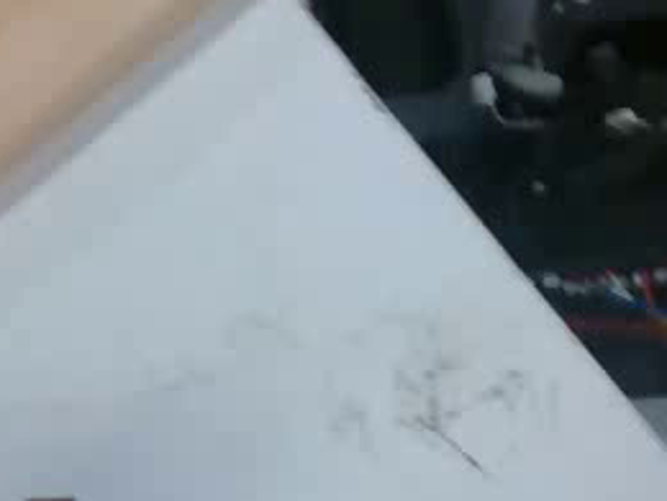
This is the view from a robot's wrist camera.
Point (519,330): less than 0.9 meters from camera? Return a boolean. True
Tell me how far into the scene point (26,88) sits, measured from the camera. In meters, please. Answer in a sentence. Point (26,88) sits 0.343 meters from the camera.
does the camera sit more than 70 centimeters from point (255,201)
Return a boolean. False
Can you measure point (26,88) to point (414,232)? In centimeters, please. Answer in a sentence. The distance separating point (26,88) and point (414,232) is roughly 9.9 centimeters.
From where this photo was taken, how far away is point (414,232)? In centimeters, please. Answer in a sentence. From the viewpoint of this photo, point (414,232) is 37.5 centimeters away.
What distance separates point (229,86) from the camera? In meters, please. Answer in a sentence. In this image, the depth of point (229,86) is roughly 0.376 meters.
